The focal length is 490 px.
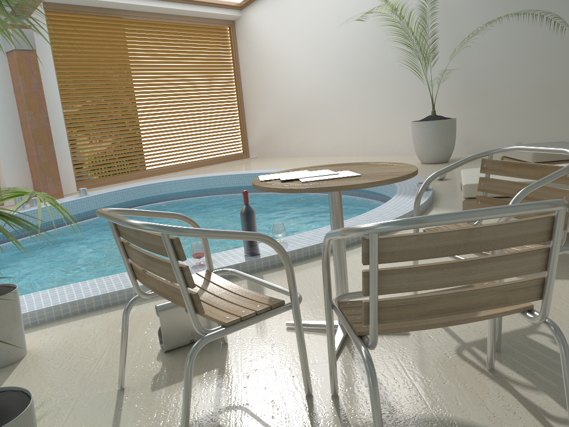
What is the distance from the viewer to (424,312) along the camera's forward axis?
1.32 metres

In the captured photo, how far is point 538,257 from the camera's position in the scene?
4.30 feet

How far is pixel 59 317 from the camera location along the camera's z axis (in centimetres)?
272

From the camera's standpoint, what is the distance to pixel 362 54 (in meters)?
8.98

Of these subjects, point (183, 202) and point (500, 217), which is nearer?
point (500, 217)

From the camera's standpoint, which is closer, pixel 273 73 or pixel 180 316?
pixel 180 316

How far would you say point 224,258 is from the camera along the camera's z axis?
129 inches

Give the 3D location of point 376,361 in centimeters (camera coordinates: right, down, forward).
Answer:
(36, 58, 195)

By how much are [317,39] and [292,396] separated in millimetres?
8742

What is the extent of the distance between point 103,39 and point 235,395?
8.41m

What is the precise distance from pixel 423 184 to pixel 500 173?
36 cm

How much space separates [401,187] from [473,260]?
13.3 ft

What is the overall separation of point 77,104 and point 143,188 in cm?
217

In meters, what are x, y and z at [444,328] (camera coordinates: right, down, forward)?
(0.70, 0.51, 2.17)

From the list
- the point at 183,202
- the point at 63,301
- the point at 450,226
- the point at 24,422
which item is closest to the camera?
the point at 24,422

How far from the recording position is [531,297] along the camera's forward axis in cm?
136

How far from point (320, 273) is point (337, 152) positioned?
22.9ft

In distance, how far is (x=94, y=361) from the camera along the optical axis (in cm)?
218

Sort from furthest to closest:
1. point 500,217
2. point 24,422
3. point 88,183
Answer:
point 88,183, point 24,422, point 500,217

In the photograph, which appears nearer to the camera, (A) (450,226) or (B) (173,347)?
(B) (173,347)

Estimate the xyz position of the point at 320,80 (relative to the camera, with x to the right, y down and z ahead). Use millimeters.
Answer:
(714, -2601, 9670)

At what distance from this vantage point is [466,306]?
52.2 inches

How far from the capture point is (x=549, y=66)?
7106mm
